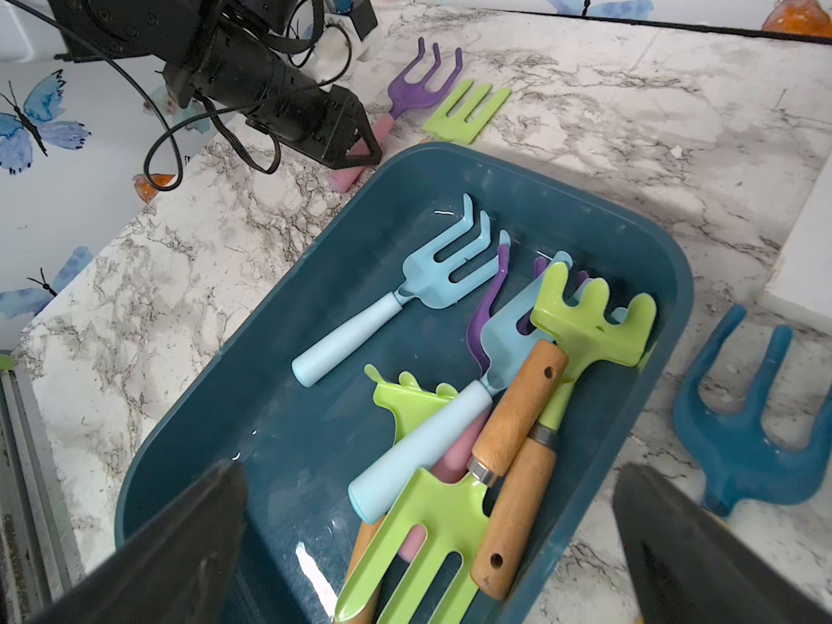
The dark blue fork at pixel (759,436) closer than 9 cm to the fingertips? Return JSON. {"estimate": false}
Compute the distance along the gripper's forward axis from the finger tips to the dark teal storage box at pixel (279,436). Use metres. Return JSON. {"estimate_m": 0.170}
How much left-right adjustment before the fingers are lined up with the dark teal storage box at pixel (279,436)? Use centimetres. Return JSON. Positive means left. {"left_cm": 11.6}
